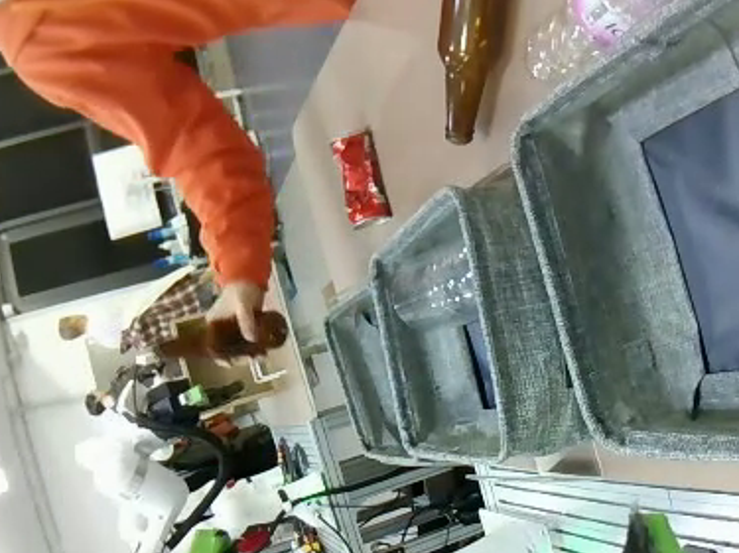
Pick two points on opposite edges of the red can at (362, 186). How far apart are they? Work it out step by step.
Real size ≈ 11.8 cm
Endpoints: (349, 136), (372, 222)
Size in the image = √((372 - 349)² + (222 - 136)²) = 89 px
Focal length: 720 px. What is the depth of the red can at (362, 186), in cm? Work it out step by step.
Depth = focal length × real size / size in the image = 720 × 11.8 / 89 = 95.5 cm
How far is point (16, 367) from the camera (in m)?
5.291
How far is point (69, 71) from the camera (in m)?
0.764
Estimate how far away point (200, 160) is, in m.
0.909
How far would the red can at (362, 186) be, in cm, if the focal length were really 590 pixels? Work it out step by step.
Depth = focal length × real size / size in the image = 590 × 11.8 / 89 = 78.2 cm
